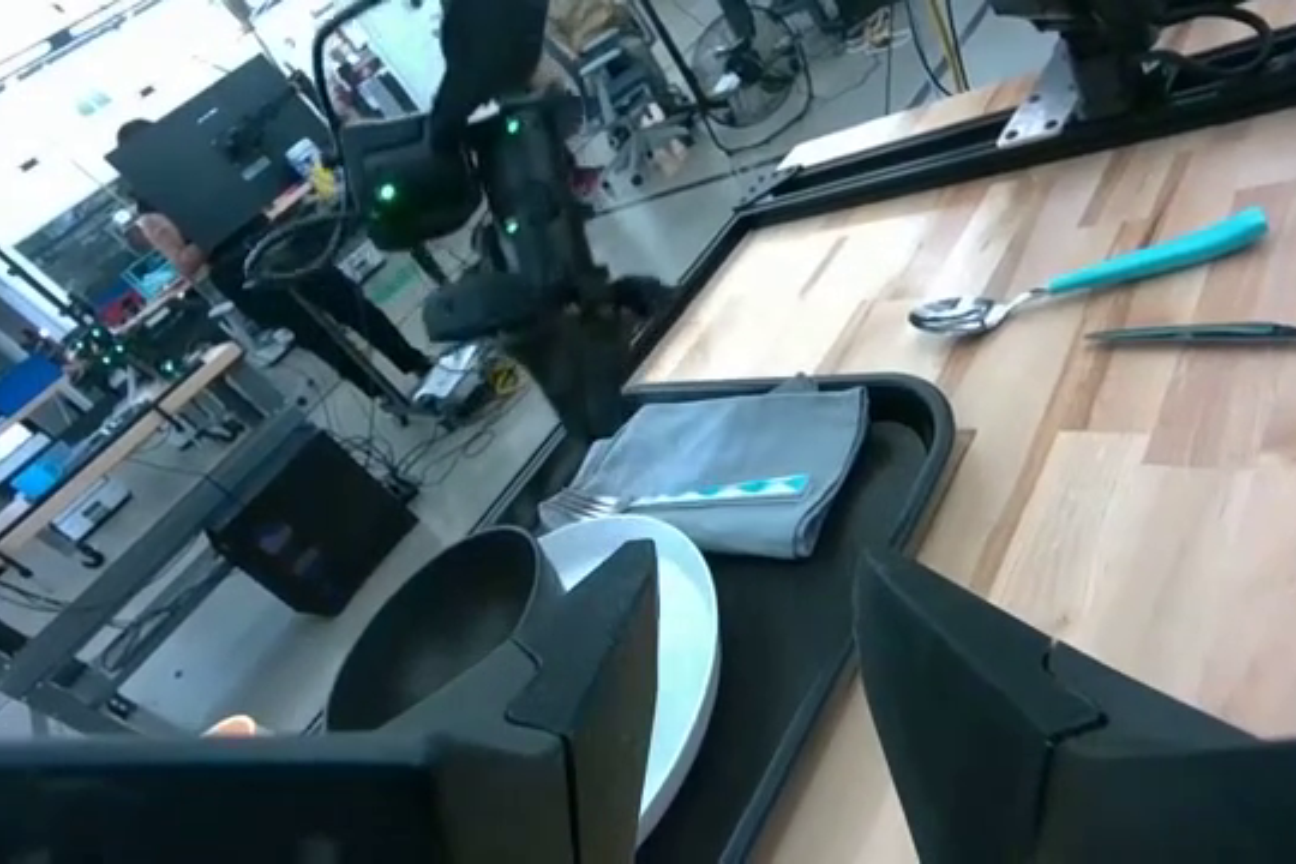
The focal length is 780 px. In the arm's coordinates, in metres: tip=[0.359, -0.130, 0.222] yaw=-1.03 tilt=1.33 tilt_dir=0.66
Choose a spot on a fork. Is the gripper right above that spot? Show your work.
Fork: at (766, 490)
Spot straight below the gripper: below the image
Gap right in the image ~ -0.061 m
Gap up in the image ~ 0.277 m
Image right, in the arm's axes = (cos(yaw), sin(yaw)) = (cos(-1.03), sin(-1.03)) = (0.515, -0.857)
Image up, in the arm's axes = (-sin(yaw), cos(yaw)) = (0.857, 0.515)
Move = gap right * image right + gap up * image up = -0.061 * (0.515, -0.857) + 0.277 * (0.857, 0.515) = (0.206, 0.195) m
Target = tip + move = (0.359, -0.130) + (0.206, 0.195) = (0.565, 0.065) m
Length of the move = sqrt(0.206**2 + 0.195**2) = 0.284 m
Lined up (within 0.02 m)? 0.284 >= 0.02, so no
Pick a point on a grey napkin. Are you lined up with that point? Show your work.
Grey napkin: at (687, 445)
Spot straight below the gripper: below the image
Gap right in the image ~ -0.118 m
Gap up in the image ~ 0.368 m
Image right, in the arm's axes = (cos(yaw), sin(yaw)) = (cos(-1.03), sin(-1.03)) = (0.515, -0.857)
Image up, in the arm's axes = (-sin(yaw), cos(yaw)) = (0.857, 0.515)
Move = gap right * image right + gap up * image up = -0.118 * (0.515, -0.857) + 0.368 * (0.857, 0.515) = (0.255, 0.291) m
Target = tip + move = (0.359, -0.130) + (0.255, 0.291) = (0.614, 0.161) m
Length of the move = sqrt(0.255**2 + 0.291**2) = 0.387 m
Lined up (within 0.02 m)? 0.387 >= 0.02, so no
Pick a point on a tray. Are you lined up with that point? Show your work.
Tray: at (788, 646)
Spot straight below the gripper: below the image
Gap right in the image ~ -0.069 m
Gap up in the image ~ 0.181 m
Image right, in the arm's axes = (cos(yaw), sin(yaw)) = (cos(-1.03), sin(-1.03)) = (0.515, -0.857)
Image up, in the arm's axes = (-sin(yaw), cos(yaw)) = (0.857, 0.515)
Move = gap right * image right + gap up * image up = -0.069 * (0.515, -0.857) + 0.181 * (0.857, 0.515) = (0.120, 0.152) m
Target = tip + move = (0.359, -0.130) + (0.120, 0.152) = (0.479, 0.022) m
Length of the move = sqrt(0.120**2 + 0.152**2) = 0.194 m
Lined up (within 0.02 m)? 0.194 >= 0.02, so no
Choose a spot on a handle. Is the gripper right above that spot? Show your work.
Handle: at (1215, 241)
Spot straight below the gripper: below the image
Gap right in the image ~ 0.212 m
Gap up in the image ~ 0.323 m
Image right, in the arm's axes = (cos(yaw), sin(yaw)) = (cos(-1.03), sin(-1.03)) = (0.515, -0.857)
Image up, in the arm's axes = (-sin(yaw), cos(yaw)) = (0.857, 0.515)
Move = gap right * image right + gap up * image up = 0.212 * (0.515, -0.857) + 0.323 * (0.857, 0.515) = (0.386, -0.015) m
Target = tip + move = (0.359, -0.130) + (0.386, -0.015) = (0.745, -0.145) m
Length of the move = sqrt(0.386**2 + (-0.015)**2) = 0.386 m
Lined up (within 0.02 m)? 0.386 >= 0.02, so no
